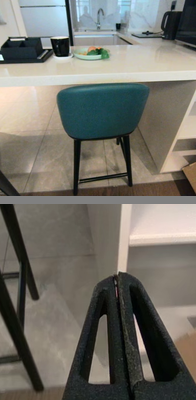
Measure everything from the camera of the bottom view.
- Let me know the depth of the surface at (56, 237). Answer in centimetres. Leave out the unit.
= 146.8
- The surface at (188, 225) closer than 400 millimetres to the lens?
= no
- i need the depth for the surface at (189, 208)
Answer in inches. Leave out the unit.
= 27.7
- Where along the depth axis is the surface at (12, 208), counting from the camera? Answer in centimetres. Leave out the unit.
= 88.9
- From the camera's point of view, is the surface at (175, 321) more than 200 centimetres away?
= no
